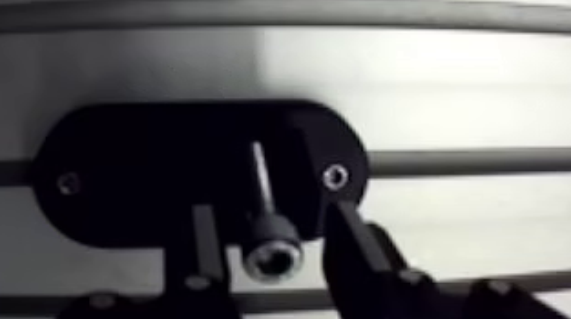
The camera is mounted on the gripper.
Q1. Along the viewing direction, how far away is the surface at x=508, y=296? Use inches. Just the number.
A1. 5.4

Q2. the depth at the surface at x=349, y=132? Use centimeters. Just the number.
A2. 21.7

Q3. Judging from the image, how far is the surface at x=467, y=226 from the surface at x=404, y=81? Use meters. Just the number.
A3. 0.060

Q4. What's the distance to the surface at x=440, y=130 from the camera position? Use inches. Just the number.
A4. 9.1

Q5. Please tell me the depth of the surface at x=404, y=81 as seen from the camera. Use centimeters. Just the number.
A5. 22.4

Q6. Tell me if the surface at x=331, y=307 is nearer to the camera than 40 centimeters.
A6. Yes

